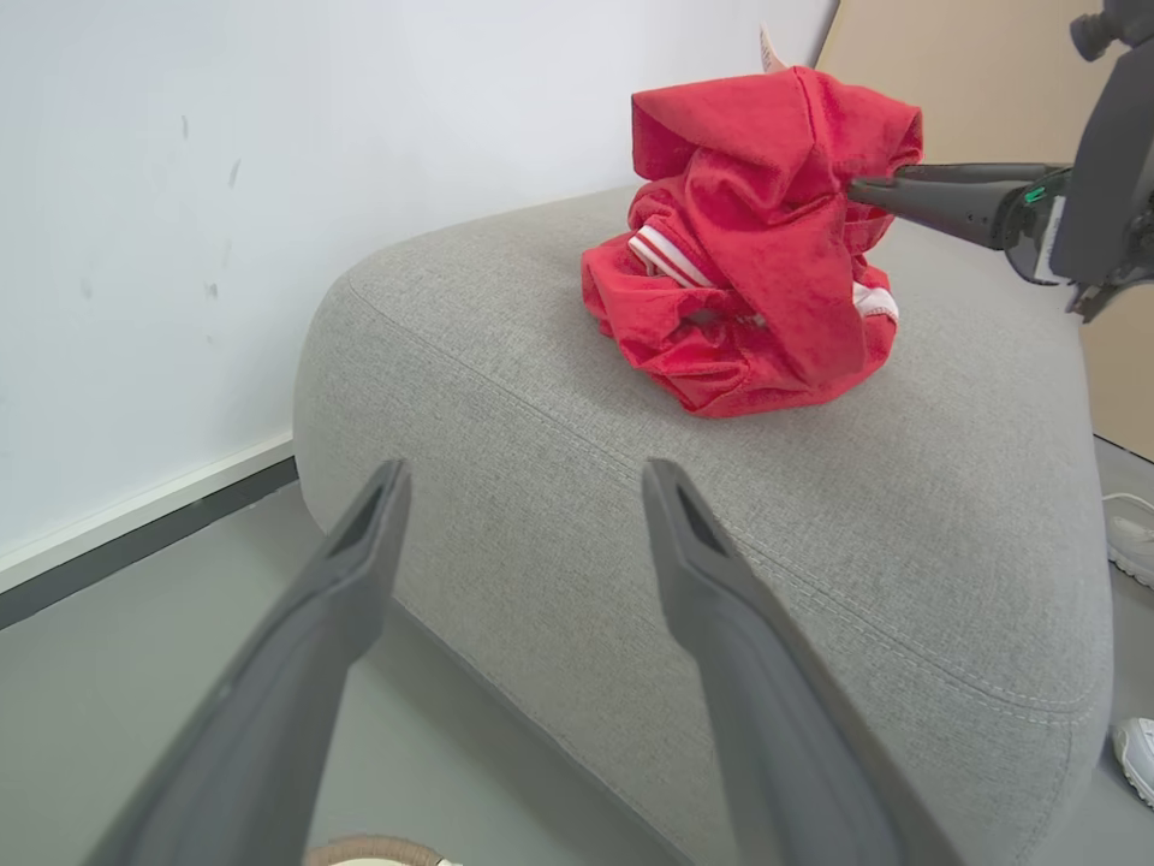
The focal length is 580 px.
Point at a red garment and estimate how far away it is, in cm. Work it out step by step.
Pixel: (731, 302)
Edge pixels: (722, 416), (770, 74)
Span in pixels = √((770 − 722)² + (416 − 74)²) = 345 px
Real span ≈ 18.6 cm
Distance from the camera = focal length × real span ÷ span in pixels = 580 × 18.6 ÷ 345 = 31.3 cm
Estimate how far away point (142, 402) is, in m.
0.48
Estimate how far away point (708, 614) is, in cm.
8.4
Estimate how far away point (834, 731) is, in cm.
6.4
